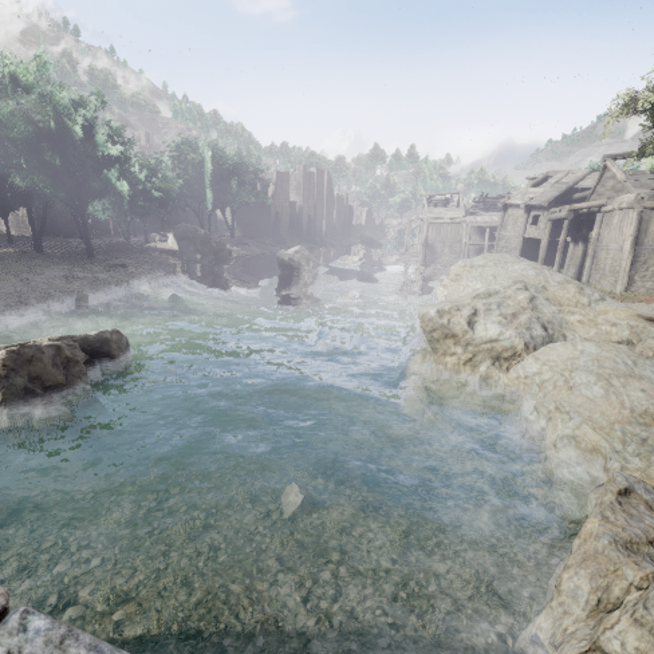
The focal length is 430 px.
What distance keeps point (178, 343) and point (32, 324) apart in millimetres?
5792

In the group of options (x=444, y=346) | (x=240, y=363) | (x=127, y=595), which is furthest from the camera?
(x=240, y=363)

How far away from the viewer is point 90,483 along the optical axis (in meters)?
9.53

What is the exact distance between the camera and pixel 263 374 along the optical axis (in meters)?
16.7

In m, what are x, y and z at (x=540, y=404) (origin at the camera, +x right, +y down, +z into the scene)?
(5.55, 1.99, 10.86)

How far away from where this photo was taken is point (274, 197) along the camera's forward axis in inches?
2549

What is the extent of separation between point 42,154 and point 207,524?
28733 mm

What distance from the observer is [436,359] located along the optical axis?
47.5 feet

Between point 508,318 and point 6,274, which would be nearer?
point 508,318

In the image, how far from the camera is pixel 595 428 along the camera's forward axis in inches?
362

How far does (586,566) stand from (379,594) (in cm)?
298

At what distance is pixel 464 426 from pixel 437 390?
1483 mm

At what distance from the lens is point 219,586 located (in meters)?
6.76

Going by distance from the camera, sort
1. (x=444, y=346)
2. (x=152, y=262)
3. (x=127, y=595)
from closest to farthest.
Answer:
(x=127, y=595)
(x=444, y=346)
(x=152, y=262)

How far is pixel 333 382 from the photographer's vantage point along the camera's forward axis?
52.6 feet

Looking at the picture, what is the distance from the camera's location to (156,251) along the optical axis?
41.0 meters

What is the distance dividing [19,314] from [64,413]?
10.8m

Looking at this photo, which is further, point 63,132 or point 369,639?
point 63,132

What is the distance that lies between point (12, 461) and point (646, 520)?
41.1 feet

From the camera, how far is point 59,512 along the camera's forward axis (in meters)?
8.65

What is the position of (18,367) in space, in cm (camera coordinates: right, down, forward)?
(-713, 95, 1028)

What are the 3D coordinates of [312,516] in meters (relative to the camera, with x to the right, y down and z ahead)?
(-0.25, 3.69, 8.38)
